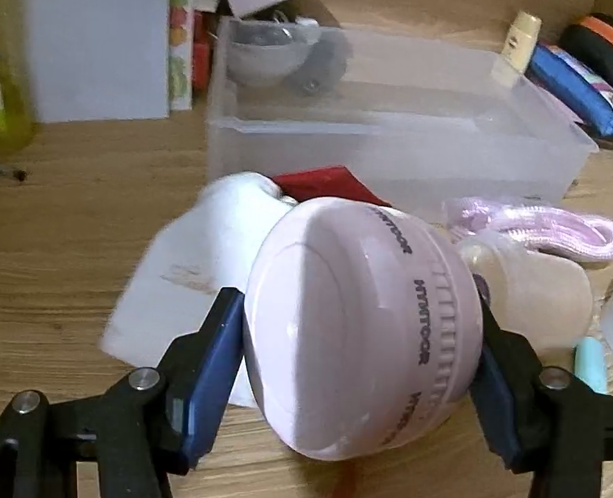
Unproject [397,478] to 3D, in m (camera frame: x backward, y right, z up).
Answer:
(-0.162, 0.036, -0.100)

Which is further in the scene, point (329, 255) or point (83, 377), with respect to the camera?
point (83, 377)

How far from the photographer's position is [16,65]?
255 mm

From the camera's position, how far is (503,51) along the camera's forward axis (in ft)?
1.486

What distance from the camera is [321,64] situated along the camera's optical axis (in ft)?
1.102

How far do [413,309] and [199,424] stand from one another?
0.048 m

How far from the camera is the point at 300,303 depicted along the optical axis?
0.093 metres

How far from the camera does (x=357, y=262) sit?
85mm

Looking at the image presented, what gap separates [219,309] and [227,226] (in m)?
0.073

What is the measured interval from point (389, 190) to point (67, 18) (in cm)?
26.5

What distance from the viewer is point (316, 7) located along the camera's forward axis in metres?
0.400

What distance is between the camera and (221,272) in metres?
0.174

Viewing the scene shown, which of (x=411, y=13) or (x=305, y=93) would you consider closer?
(x=305, y=93)

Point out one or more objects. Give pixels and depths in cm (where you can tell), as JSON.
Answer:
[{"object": "pink round case", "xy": [359, 336], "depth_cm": 8.1}, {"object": "clear plastic bin", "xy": [400, 129]}]

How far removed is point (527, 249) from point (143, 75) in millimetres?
294

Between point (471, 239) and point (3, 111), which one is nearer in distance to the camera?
point (471, 239)

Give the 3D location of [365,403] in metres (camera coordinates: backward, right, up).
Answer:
(-0.080, 0.011, -0.031)

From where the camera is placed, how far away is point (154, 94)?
12.23 inches
